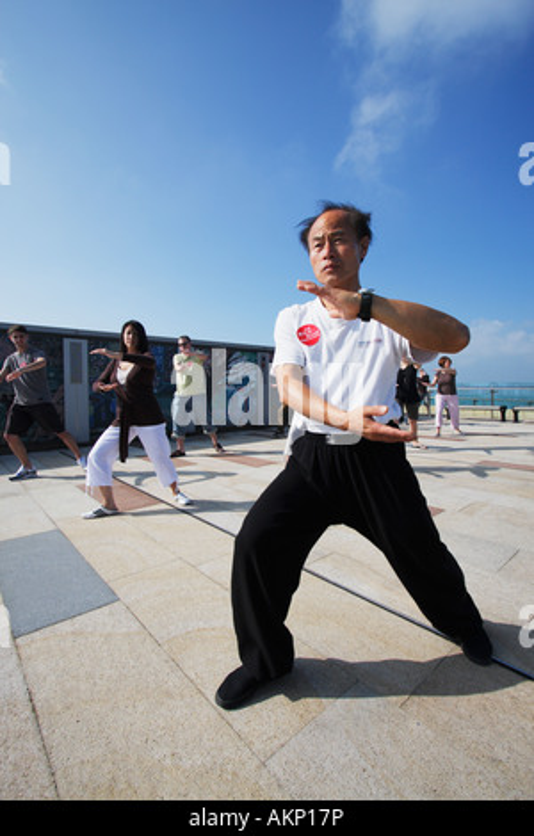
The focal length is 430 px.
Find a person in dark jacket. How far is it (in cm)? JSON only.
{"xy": [130, 418], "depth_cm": 299.1}
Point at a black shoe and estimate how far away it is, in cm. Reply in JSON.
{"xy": [241, 689], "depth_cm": 131.5}
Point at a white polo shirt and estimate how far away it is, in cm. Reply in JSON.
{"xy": [342, 360], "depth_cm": 139.3}
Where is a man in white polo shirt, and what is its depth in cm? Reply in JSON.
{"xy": [344, 456], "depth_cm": 135.7}
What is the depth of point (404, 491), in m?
1.341
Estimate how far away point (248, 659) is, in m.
1.340
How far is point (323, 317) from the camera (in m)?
1.434
